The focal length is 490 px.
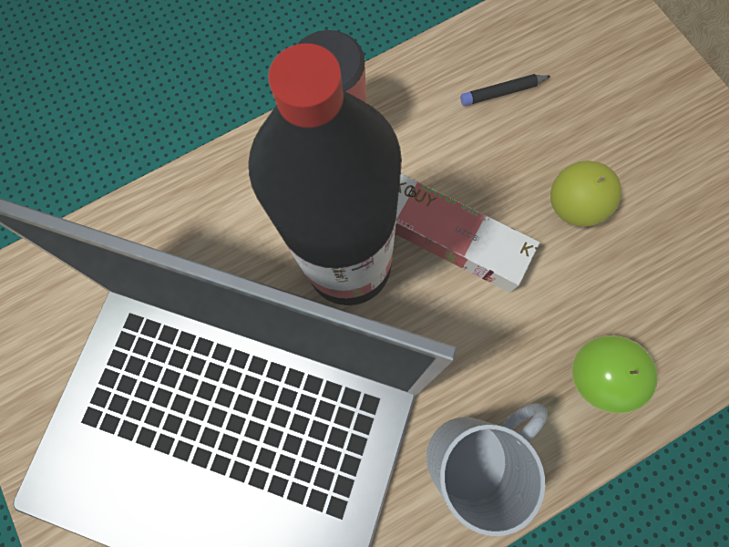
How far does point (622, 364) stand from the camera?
16.24 inches

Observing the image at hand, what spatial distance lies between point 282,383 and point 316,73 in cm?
33.0

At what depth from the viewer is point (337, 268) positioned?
0.34m

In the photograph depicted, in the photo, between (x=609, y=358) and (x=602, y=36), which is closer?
(x=609, y=358)

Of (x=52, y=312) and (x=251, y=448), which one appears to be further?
(x=52, y=312)

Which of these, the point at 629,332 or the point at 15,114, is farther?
the point at 15,114

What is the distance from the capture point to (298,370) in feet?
1.53

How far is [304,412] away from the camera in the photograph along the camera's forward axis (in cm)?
45.9

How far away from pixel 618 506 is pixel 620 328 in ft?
3.01

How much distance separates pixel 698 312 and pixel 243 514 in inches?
18.79

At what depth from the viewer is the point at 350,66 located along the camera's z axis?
0.42 metres

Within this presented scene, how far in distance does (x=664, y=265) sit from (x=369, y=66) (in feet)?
1.25

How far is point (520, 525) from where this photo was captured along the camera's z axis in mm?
346

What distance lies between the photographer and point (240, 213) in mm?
521

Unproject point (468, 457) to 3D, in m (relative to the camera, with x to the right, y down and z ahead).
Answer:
(0.097, 0.171, 0.454)

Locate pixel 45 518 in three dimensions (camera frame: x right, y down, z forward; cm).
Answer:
(-29.1, 22.3, 44.4)

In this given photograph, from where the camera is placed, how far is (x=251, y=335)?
0.44m
